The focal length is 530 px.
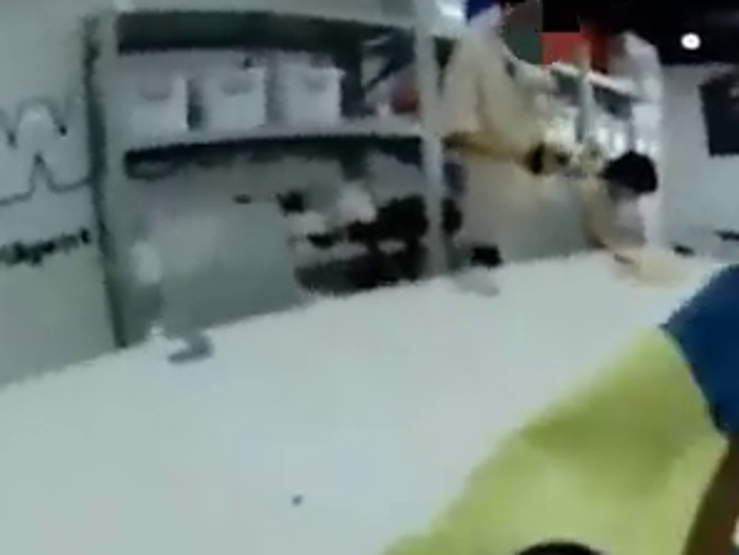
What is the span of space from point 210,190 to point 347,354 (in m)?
2.118

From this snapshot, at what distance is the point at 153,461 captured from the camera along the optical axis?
46.0 cm

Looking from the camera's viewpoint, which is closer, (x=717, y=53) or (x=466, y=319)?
(x=466, y=319)

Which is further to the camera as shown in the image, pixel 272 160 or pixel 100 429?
pixel 272 160

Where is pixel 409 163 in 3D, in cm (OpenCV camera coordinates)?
(25.2, -74.6, 337.2)

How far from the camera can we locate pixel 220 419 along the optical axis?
1.820 ft

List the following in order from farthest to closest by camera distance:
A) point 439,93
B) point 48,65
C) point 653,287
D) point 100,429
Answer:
point 439,93 > point 48,65 > point 653,287 > point 100,429

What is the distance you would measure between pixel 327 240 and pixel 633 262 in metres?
1.457

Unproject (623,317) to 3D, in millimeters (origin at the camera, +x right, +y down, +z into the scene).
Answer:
(464, 54, 895)

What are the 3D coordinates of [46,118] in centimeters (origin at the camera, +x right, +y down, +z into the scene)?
(-149.4, -84.8, 211.2)

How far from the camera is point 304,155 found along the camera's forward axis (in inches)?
116.00

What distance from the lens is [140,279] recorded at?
6.043 feet

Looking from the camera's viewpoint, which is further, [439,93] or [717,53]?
[717,53]

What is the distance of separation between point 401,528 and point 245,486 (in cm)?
14.6

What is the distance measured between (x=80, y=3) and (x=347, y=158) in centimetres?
176.5

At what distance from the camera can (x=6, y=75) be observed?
1.952 m

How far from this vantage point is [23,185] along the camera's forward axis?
208.3cm

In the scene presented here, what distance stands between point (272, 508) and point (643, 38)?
5503 millimetres

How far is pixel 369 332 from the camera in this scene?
33.55 inches

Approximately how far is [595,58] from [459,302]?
13.389 feet

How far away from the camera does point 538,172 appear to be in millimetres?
1531

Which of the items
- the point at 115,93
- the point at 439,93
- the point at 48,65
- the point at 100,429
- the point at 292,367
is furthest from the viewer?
the point at 439,93

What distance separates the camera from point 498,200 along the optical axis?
1.596 metres
